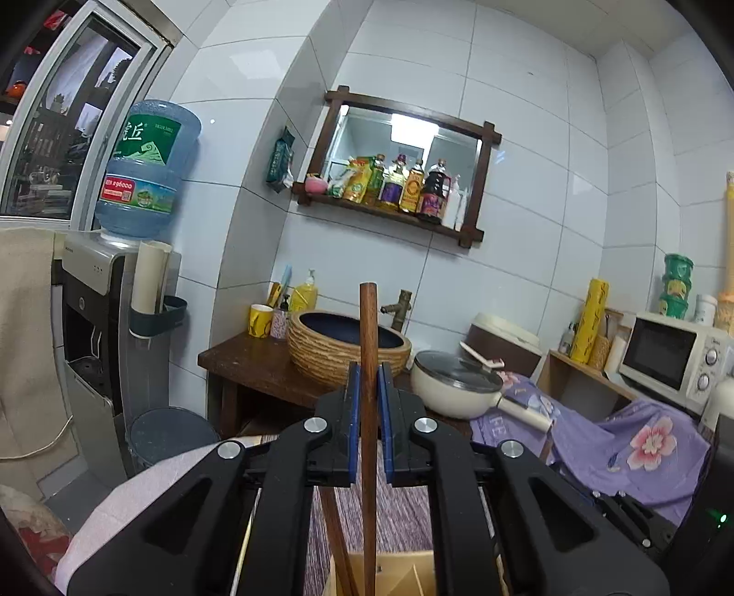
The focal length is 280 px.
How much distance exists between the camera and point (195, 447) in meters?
0.619

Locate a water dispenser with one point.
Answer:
(101,321)

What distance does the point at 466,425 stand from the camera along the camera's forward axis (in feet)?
2.298

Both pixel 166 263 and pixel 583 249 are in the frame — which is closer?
pixel 166 263

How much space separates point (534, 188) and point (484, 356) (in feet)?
2.571

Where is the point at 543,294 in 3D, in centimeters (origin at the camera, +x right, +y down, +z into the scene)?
(78.8, -0.6, 108.4)

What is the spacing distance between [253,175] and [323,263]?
46.6 cm

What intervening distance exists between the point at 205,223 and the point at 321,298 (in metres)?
0.553

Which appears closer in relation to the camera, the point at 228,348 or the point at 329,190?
the point at 228,348

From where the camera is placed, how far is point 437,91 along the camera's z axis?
101.1cm

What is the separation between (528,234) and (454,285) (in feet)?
1.366

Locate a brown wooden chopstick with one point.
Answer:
(368,321)

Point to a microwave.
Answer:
(675, 358)

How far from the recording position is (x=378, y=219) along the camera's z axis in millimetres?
1090

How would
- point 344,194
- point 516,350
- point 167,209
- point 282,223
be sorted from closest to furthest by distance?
point 167,209
point 516,350
point 344,194
point 282,223

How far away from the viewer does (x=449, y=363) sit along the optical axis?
81.3 centimetres

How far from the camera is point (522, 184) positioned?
1.038 m

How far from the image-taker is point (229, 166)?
0.694m

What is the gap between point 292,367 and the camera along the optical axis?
80.9cm

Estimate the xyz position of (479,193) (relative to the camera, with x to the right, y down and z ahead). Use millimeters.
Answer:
(453, -413, 1025)
